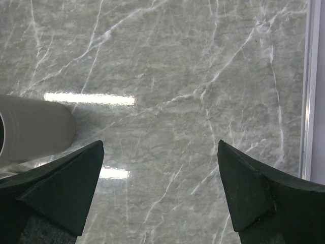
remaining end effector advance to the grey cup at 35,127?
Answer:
0.089 meters
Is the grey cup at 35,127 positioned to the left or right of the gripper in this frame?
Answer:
Left
